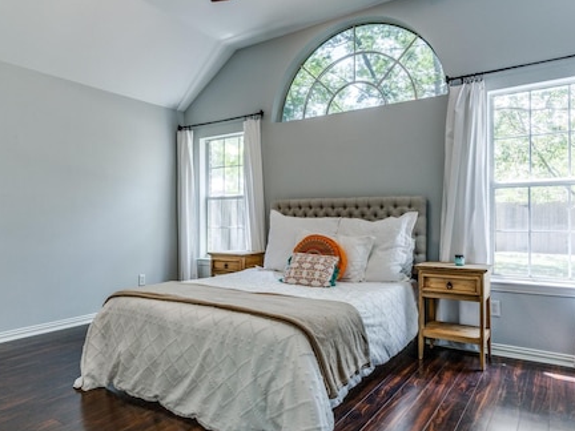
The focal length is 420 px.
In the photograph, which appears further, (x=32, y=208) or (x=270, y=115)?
(x=270, y=115)

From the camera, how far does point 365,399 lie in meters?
2.61

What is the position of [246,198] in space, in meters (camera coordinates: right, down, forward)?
(-0.48, -0.19, 4.86)

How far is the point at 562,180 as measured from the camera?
3.40 m

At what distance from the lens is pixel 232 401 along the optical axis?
6.91 ft

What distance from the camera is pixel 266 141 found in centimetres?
481

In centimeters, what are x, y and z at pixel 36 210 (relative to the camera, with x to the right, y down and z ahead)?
(-247, -5, 403)

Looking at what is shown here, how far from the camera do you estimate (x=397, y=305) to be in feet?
10.2

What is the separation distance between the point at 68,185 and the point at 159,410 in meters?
2.88

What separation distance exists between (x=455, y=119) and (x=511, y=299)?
5.04 feet

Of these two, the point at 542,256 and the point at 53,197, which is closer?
the point at 542,256

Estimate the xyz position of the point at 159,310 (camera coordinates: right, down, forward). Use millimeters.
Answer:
(-772, 571, 2471)

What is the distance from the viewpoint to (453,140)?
3.65 metres

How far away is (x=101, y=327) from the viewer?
106 inches

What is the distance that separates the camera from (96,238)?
4582mm

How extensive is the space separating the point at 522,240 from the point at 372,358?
5.94ft

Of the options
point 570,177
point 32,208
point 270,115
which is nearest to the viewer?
point 570,177

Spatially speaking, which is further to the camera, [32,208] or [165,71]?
[165,71]

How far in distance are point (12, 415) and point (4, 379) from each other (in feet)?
2.20

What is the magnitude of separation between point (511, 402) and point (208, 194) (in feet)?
13.2

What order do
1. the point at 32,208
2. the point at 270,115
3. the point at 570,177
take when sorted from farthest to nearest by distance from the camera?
the point at 270,115 > the point at 32,208 > the point at 570,177

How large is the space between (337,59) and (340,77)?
20cm

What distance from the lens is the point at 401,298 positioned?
321cm
